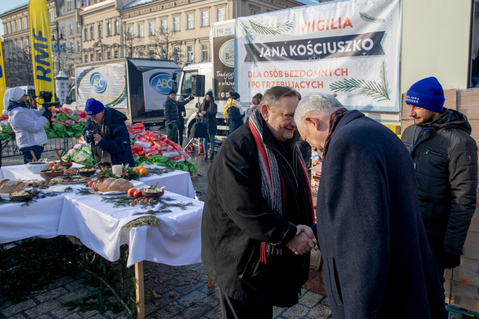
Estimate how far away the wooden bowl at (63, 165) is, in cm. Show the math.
Endpoints: (50, 166), (72, 165)
Real size ≈ 28.7 cm
Size in pixels = √((72 - 50)² + (166 - 165)²) = 22 px
Focal length ≈ 340 px
Distance from the camera = focal length · real size / size in pixels = 340 · 28.7 / 22 = 443.5 cm
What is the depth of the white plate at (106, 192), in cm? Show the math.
Endpoints: (85, 188), (126, 192)
Real size ≈ 41.6 cm
Size in pixels = √((126 - 85)² + (192 - 188)²) = 41 px
Distance from the camera = focal length · real size / size in pixels = 340 · 41.6 / 41 = 345.0 cm
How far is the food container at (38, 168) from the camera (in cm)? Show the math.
Endpoints: (25, 165), (49, 165)
Real size ≈ 29.7 cm
Size in pixels = 49 - 25 = 24 px
Distance from the camera = focal length · real size / size in pixels = 340 · 29.7 / 24 = 420.8 cm
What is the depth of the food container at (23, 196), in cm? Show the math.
Endpoints: (9, 198), (34, 195)
Real size ≈ 23.9 cm
Size in pixels = √((34 - 9)² + (198 - 195)²) = 25 px
Distance from the camera = focal length · real size / size in pixels = 340 · 23.9 / 25 = 325.0 cm
